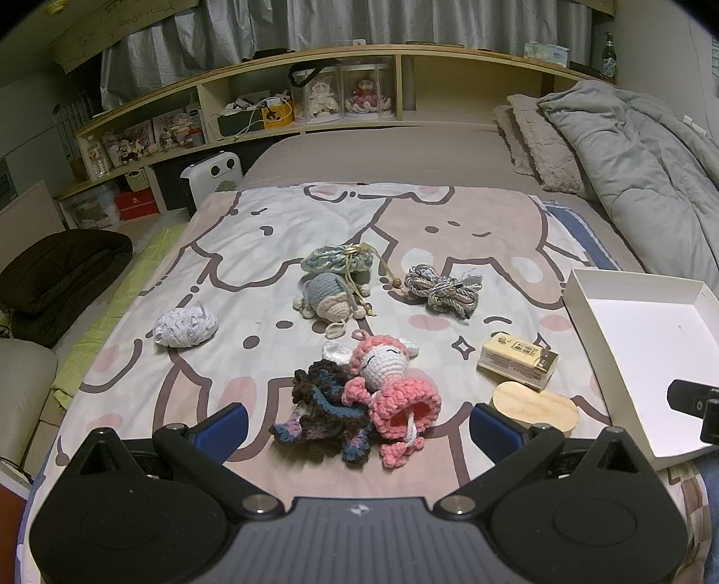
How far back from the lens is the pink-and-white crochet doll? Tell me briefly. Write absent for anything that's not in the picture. 272 mm, roughly.
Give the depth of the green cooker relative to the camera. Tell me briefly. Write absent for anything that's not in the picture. absent
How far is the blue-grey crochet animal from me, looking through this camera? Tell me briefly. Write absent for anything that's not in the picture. It's roughly 372 mm from the lens.
